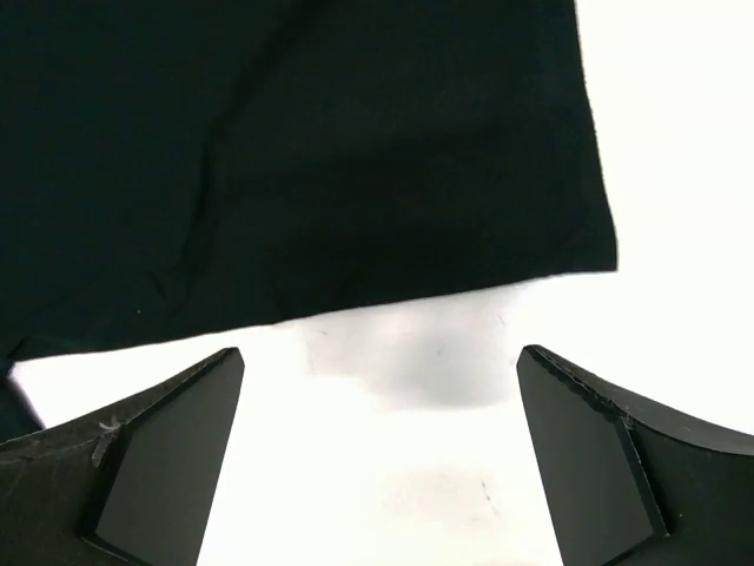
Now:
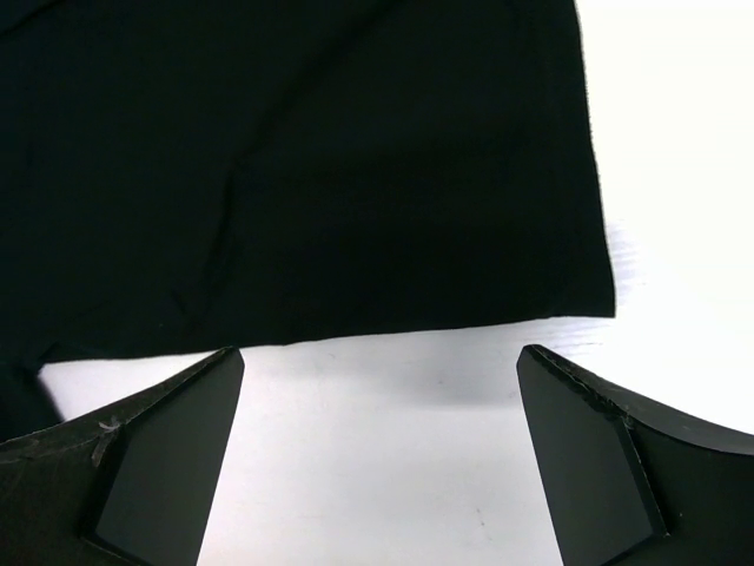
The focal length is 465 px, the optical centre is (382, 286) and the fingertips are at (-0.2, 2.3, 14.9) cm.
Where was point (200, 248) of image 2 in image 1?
[178, 226]
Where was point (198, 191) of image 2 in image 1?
[172, 165]
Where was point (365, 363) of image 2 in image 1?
[359, 340]
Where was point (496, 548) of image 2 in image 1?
[503, 524]
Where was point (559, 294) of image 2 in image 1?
[559, 250]
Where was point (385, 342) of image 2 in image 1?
[380, 315]
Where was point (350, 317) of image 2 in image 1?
[341, 291]
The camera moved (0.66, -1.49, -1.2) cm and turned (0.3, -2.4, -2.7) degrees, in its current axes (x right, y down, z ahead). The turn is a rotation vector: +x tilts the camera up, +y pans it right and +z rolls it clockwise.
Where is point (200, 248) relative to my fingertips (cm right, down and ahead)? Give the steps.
Same point in image 1: (178, 226)
Lens distortion: small
With the camera's turn undone = (178, 226) rotated by (-0.3, 2.4, 2.7) degrees = (204, 221)
Shift in y = 221 - 248 = -27 px
Pixels from centre = 221 - 286 = -65 px
Depth = (focal length · move down - pixels from centre · move ahead) / shift = (465 · (-1.49) - (-65) · (-1.2)) / (-27) = (-692.85 - 78) / (-27) = -770.85 / (-27) = 28.6 cm
Right of the camera = (x - centre x) · depth / focal length = (200 - 382) · 28.6 / 465 = -11.2 cm
Down from the camera = (y - centre y) · depth / focal length = (248 - 286) · 28.6 / 465 = -2.3 cm
From the fingertips = (right, down, depth) - fingertips = (-11.2, -2.3, 28.6) - (-0.2, 2.3, 14.9) = (-11.0, -4.6, 13.7) cm
If I closed now, would that point be between the fingertips? no
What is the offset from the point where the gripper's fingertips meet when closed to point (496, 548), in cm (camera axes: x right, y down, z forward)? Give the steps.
Same point in image 1: (503, 524)
Lens distortion: small
With the camera's turn undone = (503, 524) rotated by (-0.3, 2.4, 2.7) degrees = (513, 536)
Shift in x = 513 - 496 = 17 px
Pixels from centre = 513 - 382 = 131 px
Depth = (focal length · move right - pixels from centre · move ahead) / shift = (465 · 0.66 - 131 · (-1.2)) / 17 = (306.9 - (-157.2)) / 17 = 464.1 / 17 = 27.3 cm
Right of the camera ≈ 6.8 cm
Down from the camera ≈ 15.6 cm
From the fingertips = (right, down, depth) - fingertips = (6.8, 15.6, 27.3) - (-0.2, 2.3, 14.9) = (7.0, 13.3, 12.4) cm
If I closed now, would that point be between the fingertips? no
